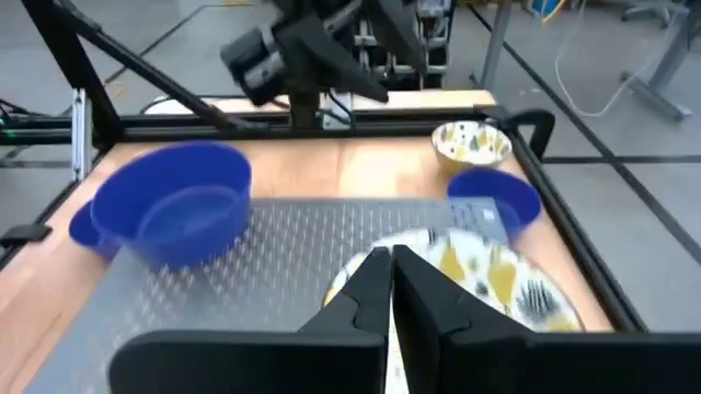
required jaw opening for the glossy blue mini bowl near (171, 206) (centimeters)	10.8
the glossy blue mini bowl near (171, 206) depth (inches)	12.7
